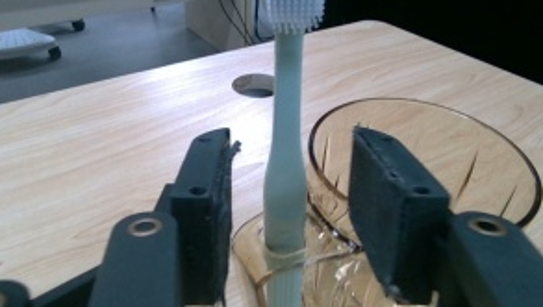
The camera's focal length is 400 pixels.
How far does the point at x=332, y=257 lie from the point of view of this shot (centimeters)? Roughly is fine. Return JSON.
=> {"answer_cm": 13}
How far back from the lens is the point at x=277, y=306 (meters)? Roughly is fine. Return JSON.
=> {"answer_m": 0.13}
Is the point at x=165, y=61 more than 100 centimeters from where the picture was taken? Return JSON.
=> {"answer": true}
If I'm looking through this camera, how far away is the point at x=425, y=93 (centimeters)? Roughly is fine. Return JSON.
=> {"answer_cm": 39}
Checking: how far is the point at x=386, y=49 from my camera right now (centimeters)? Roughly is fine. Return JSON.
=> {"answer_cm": 48}
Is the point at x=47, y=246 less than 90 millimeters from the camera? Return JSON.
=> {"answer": false}
